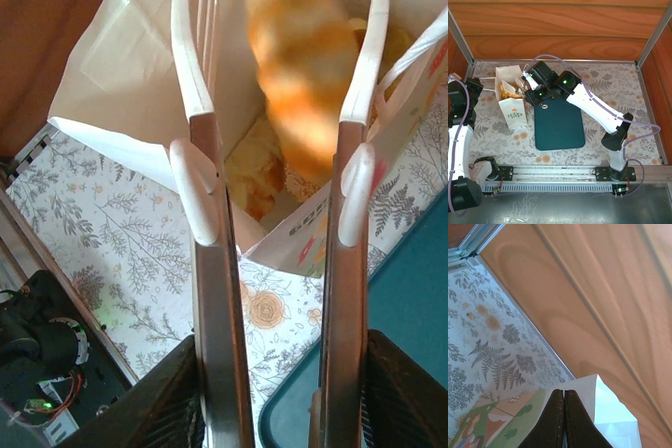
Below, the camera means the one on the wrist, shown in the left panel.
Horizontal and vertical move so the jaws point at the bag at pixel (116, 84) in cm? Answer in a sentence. To center the bag at pixel (116, 84) on the tool axis, the gripper moves 8 centimeters to the left and 5 centimeters up.
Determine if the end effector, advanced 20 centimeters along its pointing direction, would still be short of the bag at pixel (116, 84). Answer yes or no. no
